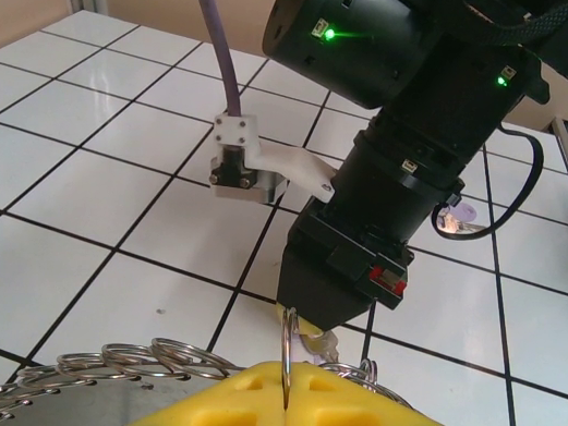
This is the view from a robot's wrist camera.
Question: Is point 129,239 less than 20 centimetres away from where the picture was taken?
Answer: No

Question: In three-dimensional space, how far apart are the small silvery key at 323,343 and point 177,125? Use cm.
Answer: Approximately 29 centimetres.

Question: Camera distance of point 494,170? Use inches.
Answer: 19 inches, roughly.

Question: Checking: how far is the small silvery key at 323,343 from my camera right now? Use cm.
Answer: Roughly 28 centimetres from the viewpoint.

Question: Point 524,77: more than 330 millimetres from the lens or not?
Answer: No

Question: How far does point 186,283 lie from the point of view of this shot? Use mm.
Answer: It's roughly 315 millimetres from the lens.

